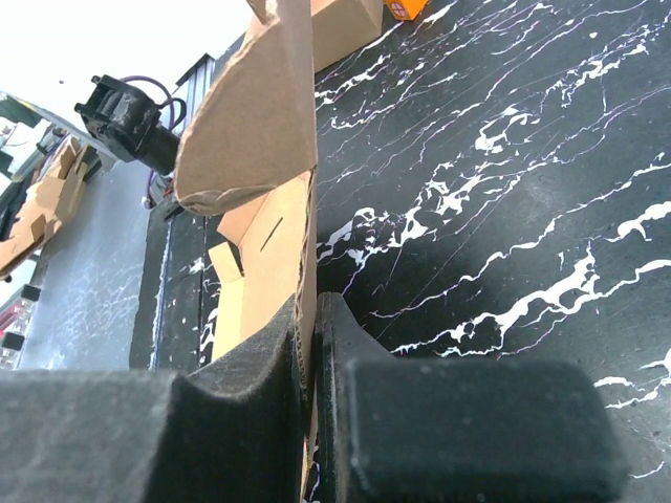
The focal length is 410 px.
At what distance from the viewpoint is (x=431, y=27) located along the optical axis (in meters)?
0.407

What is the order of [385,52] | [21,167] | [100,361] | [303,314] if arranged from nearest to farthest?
[303,314] → [385,52] → [100,361] → [21,167]

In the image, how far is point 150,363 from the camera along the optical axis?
44.2 centimetres

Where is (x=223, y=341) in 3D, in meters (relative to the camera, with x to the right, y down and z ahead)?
(-0.103, 0.079, 0.379)

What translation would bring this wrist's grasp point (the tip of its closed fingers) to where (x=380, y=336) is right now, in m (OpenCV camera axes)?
(0.038, 0.039, 0.136)

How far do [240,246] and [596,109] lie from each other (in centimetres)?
32.7

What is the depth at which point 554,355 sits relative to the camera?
0.705ft

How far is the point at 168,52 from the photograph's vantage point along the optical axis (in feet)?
2.611

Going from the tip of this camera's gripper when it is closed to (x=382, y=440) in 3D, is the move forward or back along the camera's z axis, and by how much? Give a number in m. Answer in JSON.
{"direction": "back", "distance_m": 0.116}

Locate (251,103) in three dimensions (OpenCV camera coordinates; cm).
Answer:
(-2.1, -3.7, 9.9)

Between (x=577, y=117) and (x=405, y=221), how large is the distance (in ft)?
0.435

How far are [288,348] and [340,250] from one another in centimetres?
24.9

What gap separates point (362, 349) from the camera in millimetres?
91

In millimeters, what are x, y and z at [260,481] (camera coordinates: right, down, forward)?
(-13, 38, 70)

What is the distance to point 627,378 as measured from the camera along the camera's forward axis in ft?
0.630

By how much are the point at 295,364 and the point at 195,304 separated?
14.82 inches

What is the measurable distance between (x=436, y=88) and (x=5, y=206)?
149.6 centimetres

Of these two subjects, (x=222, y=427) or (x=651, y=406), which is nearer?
(x=222, y=427)

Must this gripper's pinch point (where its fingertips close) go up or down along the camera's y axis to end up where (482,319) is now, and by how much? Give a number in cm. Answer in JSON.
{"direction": "down", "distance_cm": 2.1}

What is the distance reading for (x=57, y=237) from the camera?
915 mm

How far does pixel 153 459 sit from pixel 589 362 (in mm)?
225

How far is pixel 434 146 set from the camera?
0.333m

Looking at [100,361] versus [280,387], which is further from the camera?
[100,361]

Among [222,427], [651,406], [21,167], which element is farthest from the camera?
[21,167]

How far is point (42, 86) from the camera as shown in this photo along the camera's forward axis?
50.9 centimetres

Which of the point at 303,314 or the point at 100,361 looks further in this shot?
the point at 100,361

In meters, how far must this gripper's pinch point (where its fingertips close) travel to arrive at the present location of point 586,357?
0.149
